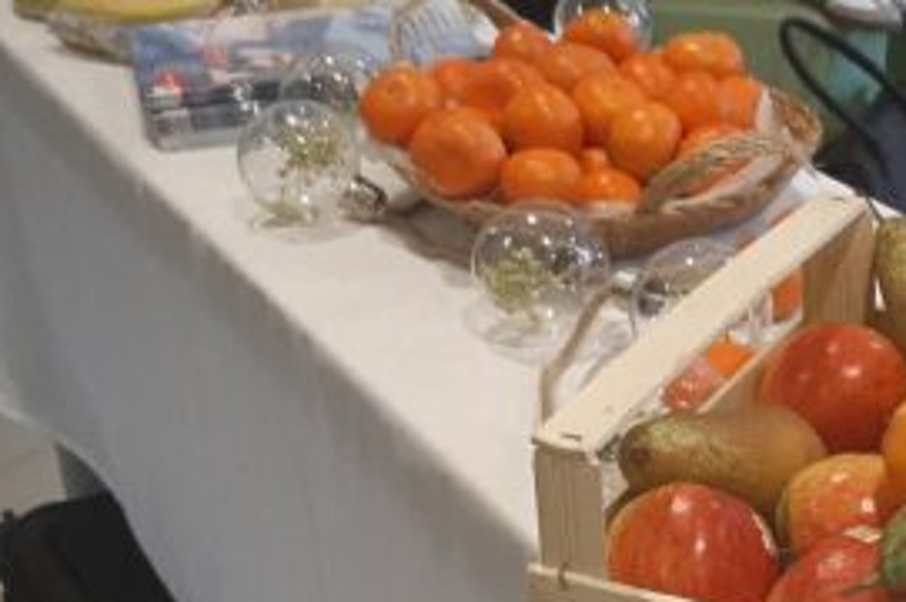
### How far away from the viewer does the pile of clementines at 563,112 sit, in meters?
around 1.58 metres

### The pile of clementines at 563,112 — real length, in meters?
around 0.23 metres

